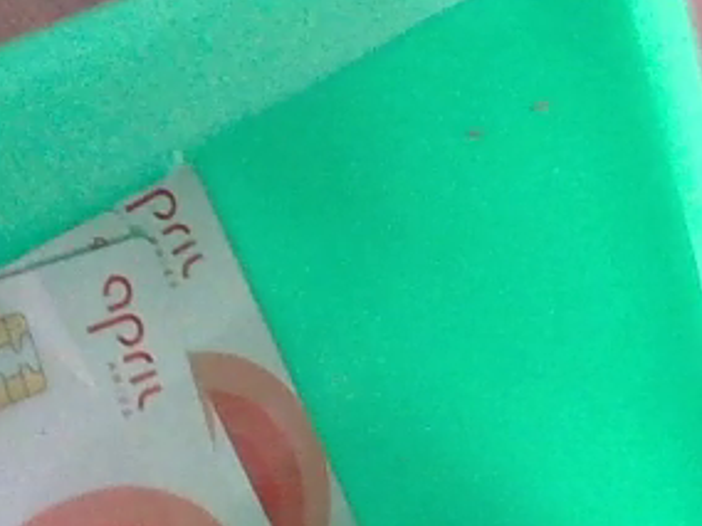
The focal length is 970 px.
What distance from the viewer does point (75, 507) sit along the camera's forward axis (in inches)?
5.21

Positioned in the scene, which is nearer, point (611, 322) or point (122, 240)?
point (611, 322)

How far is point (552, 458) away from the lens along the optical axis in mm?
132

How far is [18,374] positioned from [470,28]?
0.239 feet

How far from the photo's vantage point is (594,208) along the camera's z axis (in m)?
0.110

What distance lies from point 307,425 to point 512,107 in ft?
0.243

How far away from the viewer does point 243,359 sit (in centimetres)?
15.6

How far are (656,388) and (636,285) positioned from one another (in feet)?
0.046

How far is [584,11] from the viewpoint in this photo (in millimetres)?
100

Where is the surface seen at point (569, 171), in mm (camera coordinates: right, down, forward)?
(24, -10, 110)

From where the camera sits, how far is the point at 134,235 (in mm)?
143

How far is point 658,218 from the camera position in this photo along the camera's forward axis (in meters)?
0.106

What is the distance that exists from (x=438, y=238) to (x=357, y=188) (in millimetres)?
13

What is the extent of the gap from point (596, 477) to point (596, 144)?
4.7 cm

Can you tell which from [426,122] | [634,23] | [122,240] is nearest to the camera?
[634,23]

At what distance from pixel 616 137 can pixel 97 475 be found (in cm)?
8.3

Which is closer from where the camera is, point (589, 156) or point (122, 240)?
point (589, 156)

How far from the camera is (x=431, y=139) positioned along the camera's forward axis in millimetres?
119

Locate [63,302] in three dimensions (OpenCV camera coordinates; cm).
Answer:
(-4.0, 0.6, 13.4)

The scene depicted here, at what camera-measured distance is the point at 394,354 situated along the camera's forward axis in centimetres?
14.3

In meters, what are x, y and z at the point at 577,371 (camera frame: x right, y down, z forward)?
(0.028, 0.014, 0.123)

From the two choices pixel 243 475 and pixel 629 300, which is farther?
pixel 243 475

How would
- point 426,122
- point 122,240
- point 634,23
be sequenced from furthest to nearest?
point 122,240
point 426,122
point 634,23
